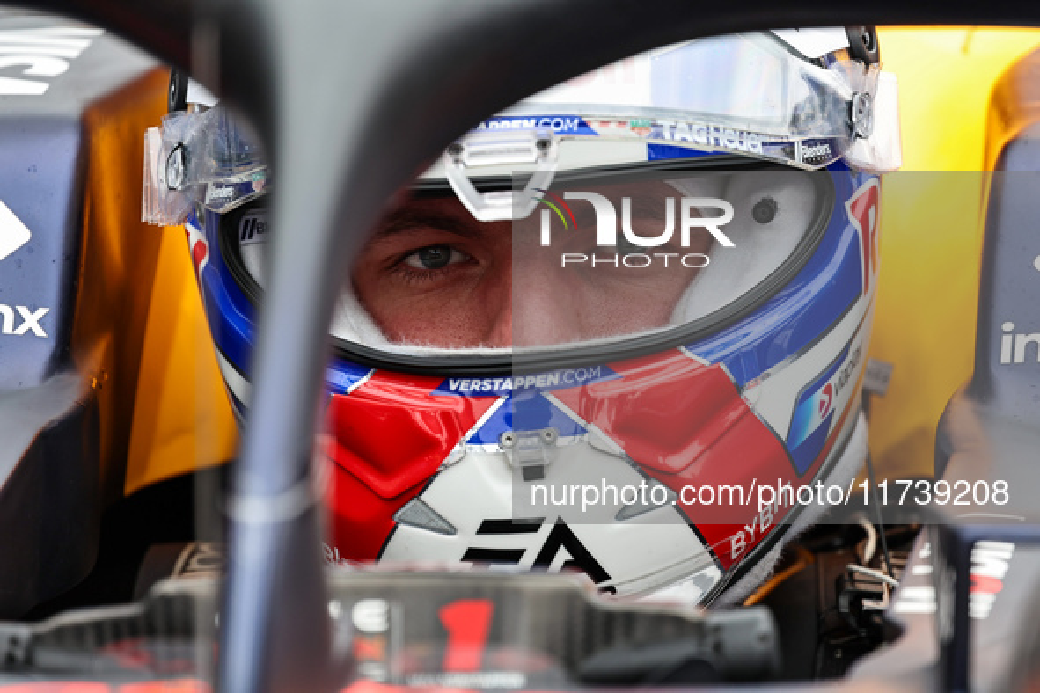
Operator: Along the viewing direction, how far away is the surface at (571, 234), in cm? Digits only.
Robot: 63.1
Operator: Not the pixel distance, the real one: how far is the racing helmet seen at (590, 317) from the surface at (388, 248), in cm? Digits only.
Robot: 9.6
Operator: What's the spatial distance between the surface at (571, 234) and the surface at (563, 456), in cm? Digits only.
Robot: 8.3
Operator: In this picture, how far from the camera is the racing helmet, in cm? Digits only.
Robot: 66.9
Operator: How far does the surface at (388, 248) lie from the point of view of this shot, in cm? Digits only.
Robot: 70.7
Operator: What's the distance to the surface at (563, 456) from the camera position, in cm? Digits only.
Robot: 62.3
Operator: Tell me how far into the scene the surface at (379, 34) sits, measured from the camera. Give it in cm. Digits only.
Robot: 35.6
